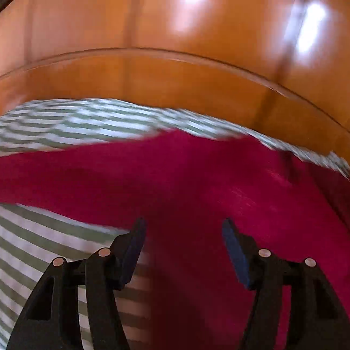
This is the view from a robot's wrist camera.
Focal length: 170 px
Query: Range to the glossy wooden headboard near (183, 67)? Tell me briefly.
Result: The glossy wooden headboard near (183, 67) appears at a camera distance of 34.8 cm.
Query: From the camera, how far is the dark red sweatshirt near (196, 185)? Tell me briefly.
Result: From the lens, the dark red sweatshirt near (196, 185) is about 21.0 cm away.
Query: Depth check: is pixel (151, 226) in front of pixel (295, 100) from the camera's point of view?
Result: yep
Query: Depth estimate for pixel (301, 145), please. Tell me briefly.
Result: The estimated depth of pixel (301, 145) from the camera is 45.5 cm.
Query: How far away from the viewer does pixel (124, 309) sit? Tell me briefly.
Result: The z-distance from the camera to pixel (124, 309) is 11.1 cm.
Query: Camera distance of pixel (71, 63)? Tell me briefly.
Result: Pixel (71, 63) is at a depth of 32.3 cm.
